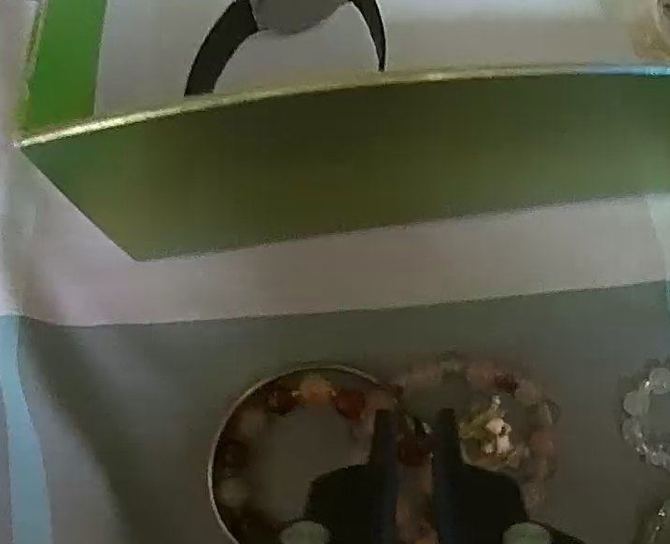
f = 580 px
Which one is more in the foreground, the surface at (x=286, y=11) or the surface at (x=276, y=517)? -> The surface at (x=276, y=517) is nearer.
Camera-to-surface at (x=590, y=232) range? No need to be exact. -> It's roughly 163mm from the lens.
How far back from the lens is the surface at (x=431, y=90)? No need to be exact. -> The surface at (x=431, y=90) sits about 98mm away.
